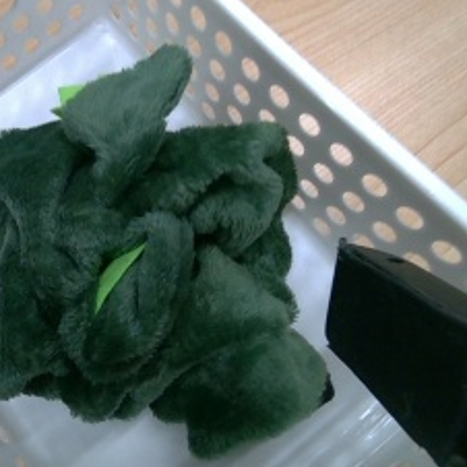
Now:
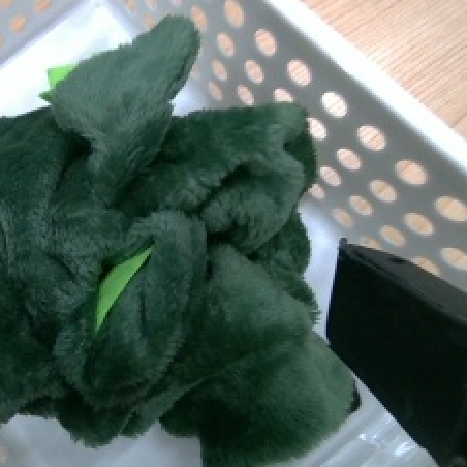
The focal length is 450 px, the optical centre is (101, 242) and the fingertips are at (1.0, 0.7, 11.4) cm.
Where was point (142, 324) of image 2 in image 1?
[135, 308]
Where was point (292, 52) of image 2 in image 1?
[273, 78]
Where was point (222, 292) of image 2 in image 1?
[207, 286]
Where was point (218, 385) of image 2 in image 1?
[203, 372]
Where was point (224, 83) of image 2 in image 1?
[216, 104]
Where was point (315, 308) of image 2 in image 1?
[294, 308]
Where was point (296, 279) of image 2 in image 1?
[277, 281]
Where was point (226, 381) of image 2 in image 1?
[210, 368]
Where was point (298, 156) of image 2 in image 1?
[279, 169]
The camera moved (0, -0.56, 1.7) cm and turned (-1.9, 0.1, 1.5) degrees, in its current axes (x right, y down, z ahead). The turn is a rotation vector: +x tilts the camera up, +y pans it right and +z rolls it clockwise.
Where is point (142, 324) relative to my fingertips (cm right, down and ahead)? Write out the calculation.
Match in image 1: (135, 308)
Lens distortion: small
Without the rotation = (135, 308) rotated by (1.9, -0.1, -1.5) degrees = (136, 292)
Disparity in y = 292 - 324 = -32 px
Pixels from centre = 292 - 242 = 50 px
Depth = (focal length * move down - pixels from centre * move ahead) / disparity = (450 * (-0.56) - 50 * 1.7) / (-32) = (-252 - 85) / (-32) = -337 / (-32) = 10.5 cm
Right of the camera = (x - centre x) * depth / focal length = (142 - 101) * 10.5 / 450 = 1.0 cm
Down from the camera = (y - centre y) * depth / focal length = (324 - 242) * 10.5 / 450 = 1.9 cm
Offset = (right, down, depth) - fingertips = (1.0, 1.9, 10.5) - (1.0, 0.7, 11.4) = (0.0, 1.2, -0.9) cm
If I closed now, would that point be between the fingertips? yes
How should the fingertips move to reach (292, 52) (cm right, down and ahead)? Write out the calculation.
Match in image 1: (273, 78)
Lens distortion: small
Without the rotation = (273, 78) rotated by (1.9, -0.1, -1.5) degrees = (270, 56)
Disparity in x = 270 - 292 = -22 px
Pixels from centre = 270 - 101 = 169 px
Depth = (focal length * move right - pixels from centre * move ahead) / disparity = (450 * 0 - 169 * 1.7) / (-22) = (0 - 287.3) / (-22) = -287.3 / (-22) = 13.1 cm
Right of the camera = (x - centre x) * depth / focal length = (292 - 101) * 13.1 / 450 = 5.6 cm
Down from the camera = (y - centre y) * depth / focal length = (52 - 242) * 13.1 / 450 = -5.5 cm
Offset = (right, down, depth) - fingertips = (5.6, -5.5, 13.1) - (1.0, 0.7, 11.4) = (4.6, -6.2, 1.7) cm
If I closed now, would that point be between the fingertips? no
